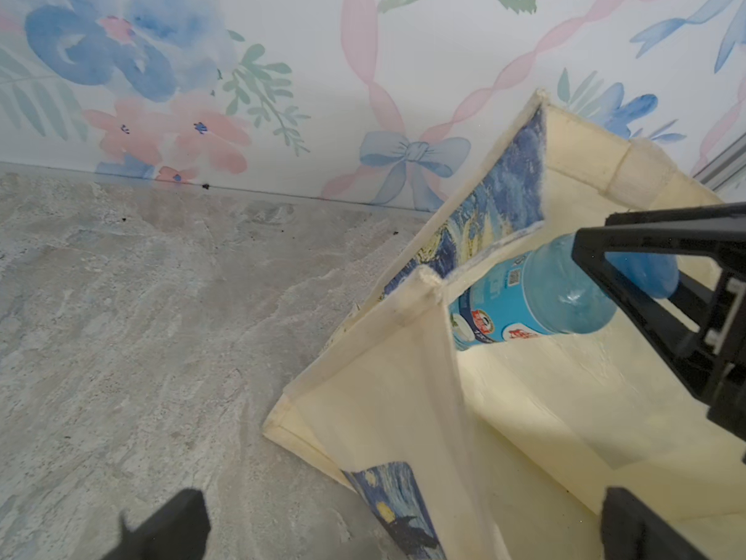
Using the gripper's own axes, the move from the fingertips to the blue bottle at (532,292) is 7 cm right, 2 cm down and 13 cm forward.
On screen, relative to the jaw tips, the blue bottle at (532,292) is higher.
